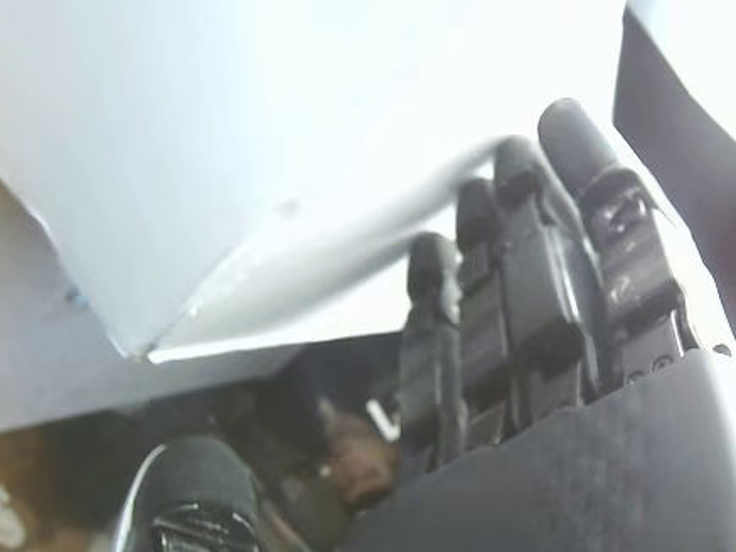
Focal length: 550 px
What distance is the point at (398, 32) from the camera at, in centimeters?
11.1 centimeters
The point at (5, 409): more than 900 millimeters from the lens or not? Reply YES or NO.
NO
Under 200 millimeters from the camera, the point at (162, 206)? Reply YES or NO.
YES
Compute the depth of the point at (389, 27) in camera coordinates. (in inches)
4.4 inches
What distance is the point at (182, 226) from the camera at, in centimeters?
13.0 centimeters
